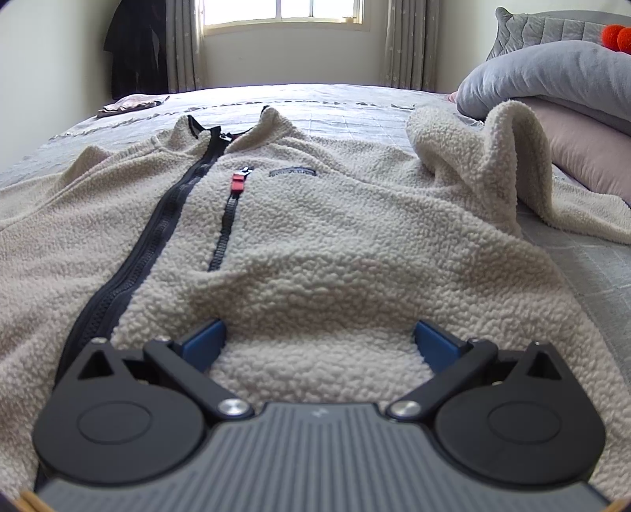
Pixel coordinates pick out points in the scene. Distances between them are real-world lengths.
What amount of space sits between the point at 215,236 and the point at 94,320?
3.97 inches

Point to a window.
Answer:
(282,12)

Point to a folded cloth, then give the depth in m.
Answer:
[130, 104], 0.922 m

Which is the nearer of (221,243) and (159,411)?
(159,411)

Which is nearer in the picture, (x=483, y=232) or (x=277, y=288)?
(x=277, y=288)

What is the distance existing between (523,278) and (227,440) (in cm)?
16.8

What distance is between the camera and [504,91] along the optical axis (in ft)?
1.854

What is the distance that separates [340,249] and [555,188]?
420mm

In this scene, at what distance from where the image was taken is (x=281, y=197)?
22.6 cm

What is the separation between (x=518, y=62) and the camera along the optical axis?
0.461 metres

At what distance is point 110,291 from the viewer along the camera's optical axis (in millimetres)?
137

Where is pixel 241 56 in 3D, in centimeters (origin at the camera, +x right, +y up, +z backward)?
(-63.3, 162.4, -193.8)

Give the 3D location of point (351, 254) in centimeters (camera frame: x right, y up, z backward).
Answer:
(1.8, 0.0, -15.6)

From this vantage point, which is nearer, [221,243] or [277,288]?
[277,288]

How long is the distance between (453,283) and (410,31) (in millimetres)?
2462

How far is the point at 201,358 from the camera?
0.099m

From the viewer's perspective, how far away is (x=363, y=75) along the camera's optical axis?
6.807 feet

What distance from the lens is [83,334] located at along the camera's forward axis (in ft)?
0.353

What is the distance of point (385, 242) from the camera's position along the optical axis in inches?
6.99

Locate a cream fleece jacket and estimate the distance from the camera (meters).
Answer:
(315, 236), 0.187 meters
